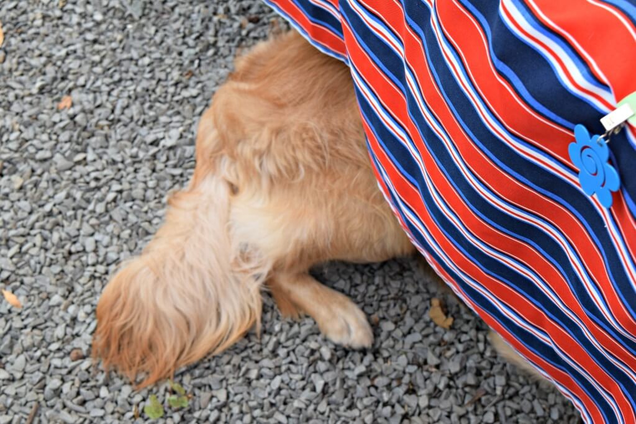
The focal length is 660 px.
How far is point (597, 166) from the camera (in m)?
0.95
